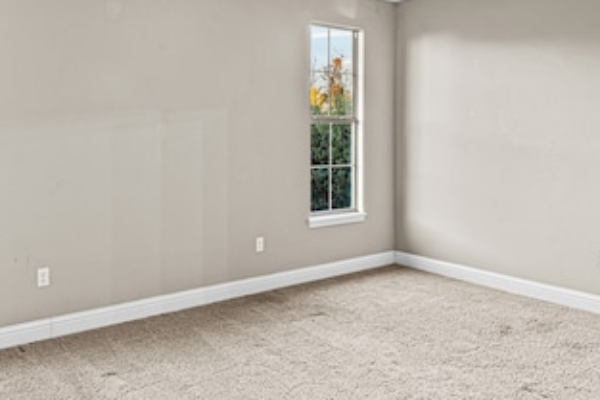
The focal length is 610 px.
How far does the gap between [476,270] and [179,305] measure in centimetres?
257

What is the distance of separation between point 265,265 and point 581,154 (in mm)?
2583

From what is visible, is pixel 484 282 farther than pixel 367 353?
Yes

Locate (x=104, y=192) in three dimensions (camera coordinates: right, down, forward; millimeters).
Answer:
(-1326, -59, 4068)

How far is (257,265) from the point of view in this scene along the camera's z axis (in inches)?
198

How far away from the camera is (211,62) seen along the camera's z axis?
4.57 m

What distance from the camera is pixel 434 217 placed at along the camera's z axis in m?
5.75

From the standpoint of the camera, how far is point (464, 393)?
10.9 feet

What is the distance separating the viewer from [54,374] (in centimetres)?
340

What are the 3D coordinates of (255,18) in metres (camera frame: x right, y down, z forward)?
(-0.36, -1.49, 4.81)

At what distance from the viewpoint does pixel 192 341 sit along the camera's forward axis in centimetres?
394

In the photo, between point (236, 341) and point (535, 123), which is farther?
point (535, 123)

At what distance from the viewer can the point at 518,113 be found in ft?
16.5

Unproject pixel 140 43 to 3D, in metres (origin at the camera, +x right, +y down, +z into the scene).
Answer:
(-1.13, -1.11, 4.15)

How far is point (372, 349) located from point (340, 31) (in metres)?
3.00

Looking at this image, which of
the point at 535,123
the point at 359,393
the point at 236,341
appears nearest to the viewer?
the point at 359,393

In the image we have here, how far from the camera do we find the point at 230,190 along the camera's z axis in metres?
4.78

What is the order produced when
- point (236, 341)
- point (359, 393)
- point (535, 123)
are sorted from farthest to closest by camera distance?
point (535, 123), point (236, 341), point (359, 393)

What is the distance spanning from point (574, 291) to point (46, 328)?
3769 millimetres

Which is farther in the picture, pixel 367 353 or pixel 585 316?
pixel 585 316

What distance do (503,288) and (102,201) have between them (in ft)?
10.8

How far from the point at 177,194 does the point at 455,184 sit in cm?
253

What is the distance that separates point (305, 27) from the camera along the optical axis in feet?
17.0
